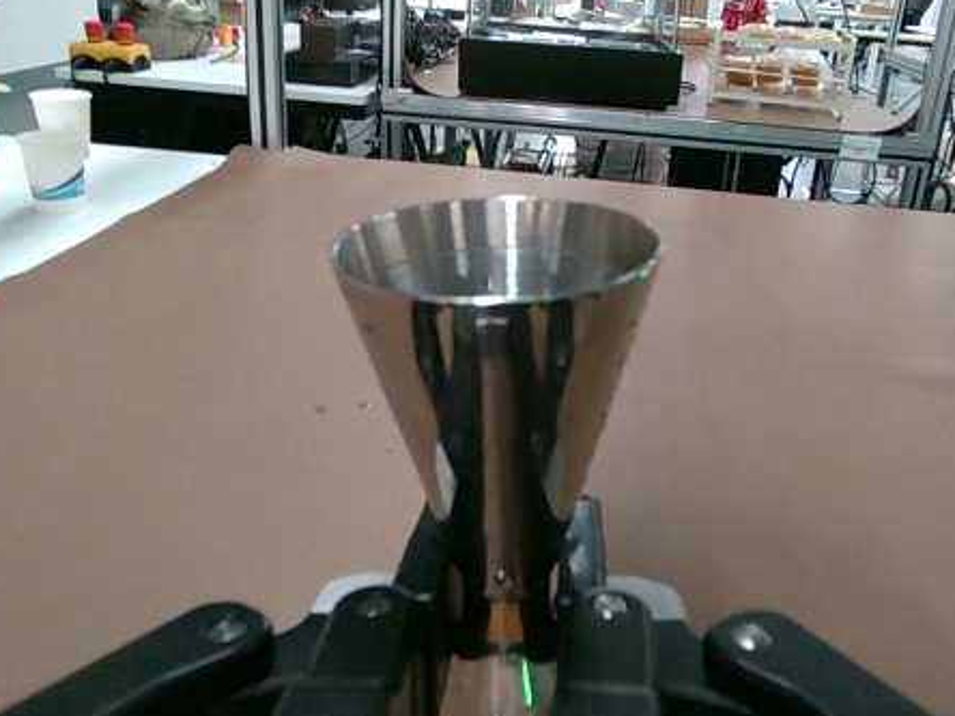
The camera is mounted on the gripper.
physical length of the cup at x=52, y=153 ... 89 millimeters
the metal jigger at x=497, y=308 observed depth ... 103 millimeters
